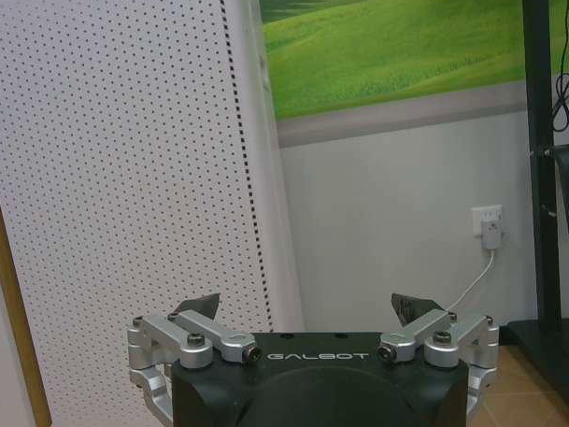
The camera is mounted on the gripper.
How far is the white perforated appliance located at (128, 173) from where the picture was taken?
Roughly 27.1 inches from the viewpoint.
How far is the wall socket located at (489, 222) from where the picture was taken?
Roughly 41.1 inches from the viewpoint.
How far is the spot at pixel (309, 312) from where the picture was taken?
Roughly 46.8 inches from the viewpoint.
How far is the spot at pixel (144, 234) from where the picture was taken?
Roughly 27.7 inches from the viewpoint.
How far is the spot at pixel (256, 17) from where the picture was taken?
Roughly 32.2 inches from the viewpoint.
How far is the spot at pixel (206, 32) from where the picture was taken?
Roughly 25.0 inches from the viewpoint.
